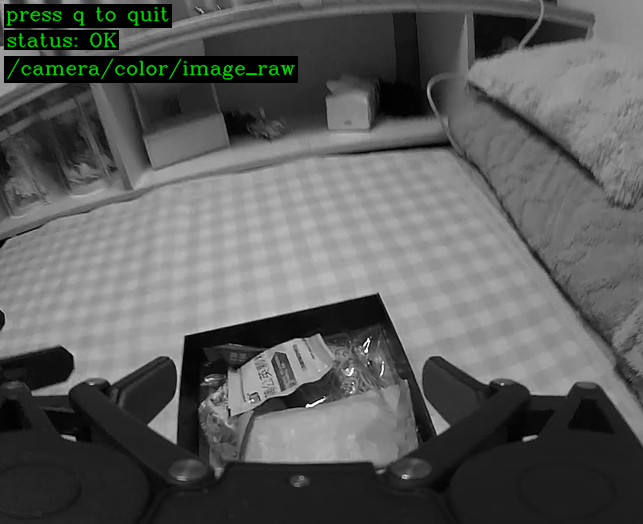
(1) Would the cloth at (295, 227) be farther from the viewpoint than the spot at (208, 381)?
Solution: yes
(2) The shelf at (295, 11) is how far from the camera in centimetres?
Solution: I'd estimate 53.5 cm.
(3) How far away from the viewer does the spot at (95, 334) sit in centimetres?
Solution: 44.2 cm.
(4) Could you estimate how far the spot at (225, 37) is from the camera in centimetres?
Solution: 74.6 cm.
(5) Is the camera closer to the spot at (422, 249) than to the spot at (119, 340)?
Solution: no
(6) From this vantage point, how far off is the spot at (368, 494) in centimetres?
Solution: Approximately 5.1 cm.
